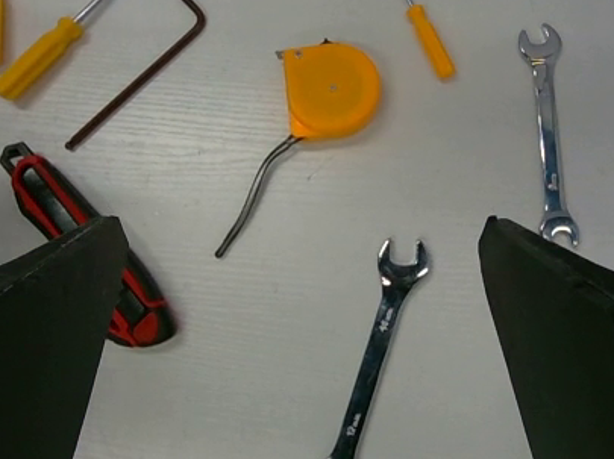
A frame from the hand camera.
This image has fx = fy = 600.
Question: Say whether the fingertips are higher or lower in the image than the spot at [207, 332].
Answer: Higher.

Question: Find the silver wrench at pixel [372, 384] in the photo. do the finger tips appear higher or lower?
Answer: Higher.

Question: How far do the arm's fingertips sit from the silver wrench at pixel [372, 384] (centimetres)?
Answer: Roughly 20.8 centimetres.

